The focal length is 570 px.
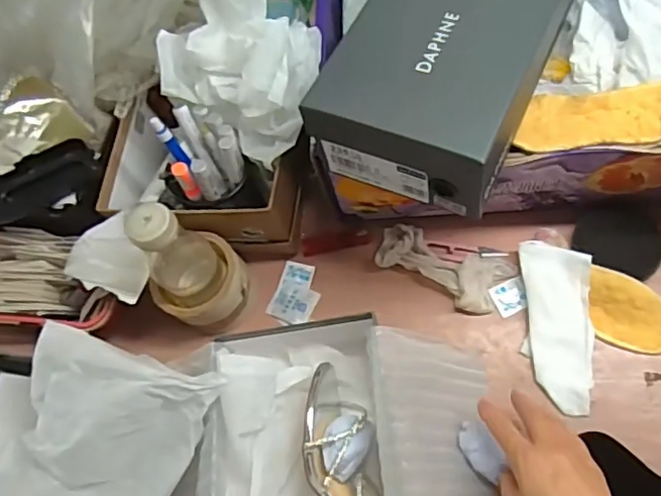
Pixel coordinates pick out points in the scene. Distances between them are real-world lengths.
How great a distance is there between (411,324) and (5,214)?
1.413 ft

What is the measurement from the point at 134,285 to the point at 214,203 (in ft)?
0.389

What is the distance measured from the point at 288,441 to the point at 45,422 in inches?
7.77

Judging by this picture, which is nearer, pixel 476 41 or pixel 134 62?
pixel 476 41

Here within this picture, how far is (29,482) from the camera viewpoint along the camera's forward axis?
51.1cm

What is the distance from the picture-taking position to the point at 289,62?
53.2cm

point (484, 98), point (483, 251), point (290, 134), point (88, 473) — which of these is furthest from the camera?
point (483, 251)

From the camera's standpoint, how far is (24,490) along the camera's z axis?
0.509 meters

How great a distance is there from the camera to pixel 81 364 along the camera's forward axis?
1.683 ft

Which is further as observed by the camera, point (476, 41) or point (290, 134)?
point (290, 134)

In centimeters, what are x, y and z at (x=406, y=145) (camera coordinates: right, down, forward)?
(6.1, -8.2, 45.3)

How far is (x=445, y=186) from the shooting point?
0.467m

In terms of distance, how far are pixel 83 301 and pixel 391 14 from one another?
17.53 inches

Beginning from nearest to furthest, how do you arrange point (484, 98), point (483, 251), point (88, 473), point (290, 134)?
point (484, 98), point (88, 473), point (290, 134), point (483, 251)

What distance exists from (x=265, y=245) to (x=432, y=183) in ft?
0.804

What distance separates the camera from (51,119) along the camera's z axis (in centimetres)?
64.5

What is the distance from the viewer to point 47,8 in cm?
59.9

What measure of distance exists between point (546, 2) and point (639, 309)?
1.044 feet

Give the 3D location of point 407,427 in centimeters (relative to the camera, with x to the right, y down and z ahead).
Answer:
(6.8, 15.6, 50.5)

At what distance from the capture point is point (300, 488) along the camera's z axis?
542 millimetres

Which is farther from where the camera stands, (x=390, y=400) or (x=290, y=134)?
(x=290, y=134)

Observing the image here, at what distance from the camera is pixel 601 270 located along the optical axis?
569 millimetres

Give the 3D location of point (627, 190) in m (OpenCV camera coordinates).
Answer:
(0.318, -0.061, 0.581)
